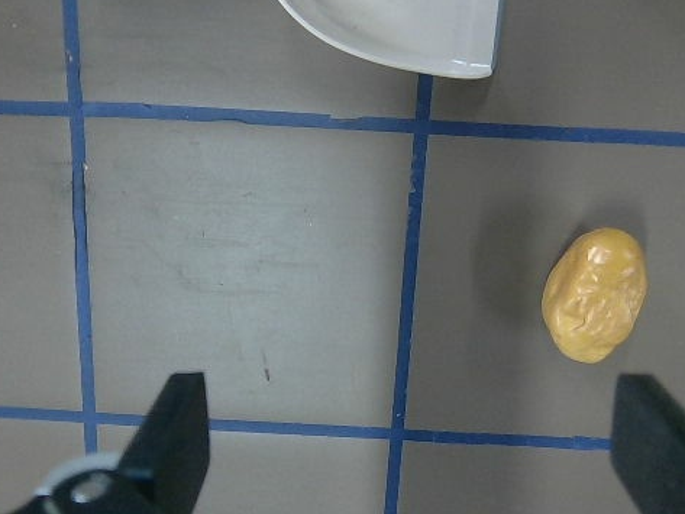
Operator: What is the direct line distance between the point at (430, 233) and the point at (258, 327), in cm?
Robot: 14.4
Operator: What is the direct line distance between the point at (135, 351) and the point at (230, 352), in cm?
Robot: 6.9
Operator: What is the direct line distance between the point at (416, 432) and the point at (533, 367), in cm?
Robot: 10.1
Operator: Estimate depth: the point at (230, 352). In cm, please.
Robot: 50.3
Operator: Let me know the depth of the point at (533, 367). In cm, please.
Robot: 49.4
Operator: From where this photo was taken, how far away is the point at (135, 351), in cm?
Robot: 49.8
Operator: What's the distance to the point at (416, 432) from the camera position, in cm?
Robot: 51.3
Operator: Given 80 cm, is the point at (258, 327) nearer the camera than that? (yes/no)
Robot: yes
